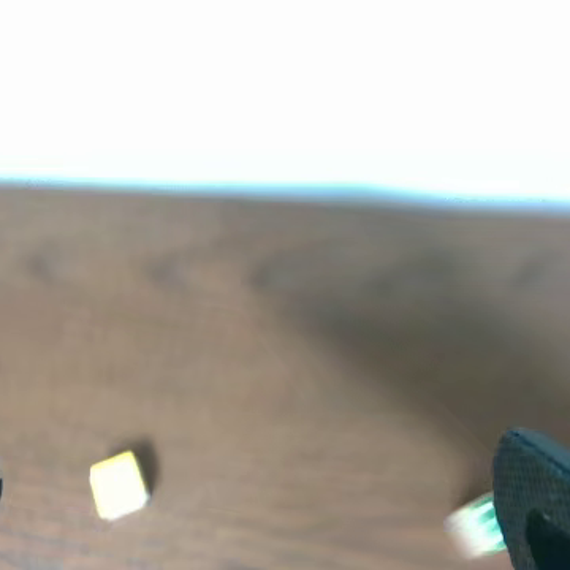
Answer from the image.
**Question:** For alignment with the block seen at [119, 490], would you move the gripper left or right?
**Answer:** left

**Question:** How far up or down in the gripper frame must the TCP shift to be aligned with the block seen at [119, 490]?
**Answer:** down by 208 mm

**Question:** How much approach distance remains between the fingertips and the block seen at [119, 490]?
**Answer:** 192 mm

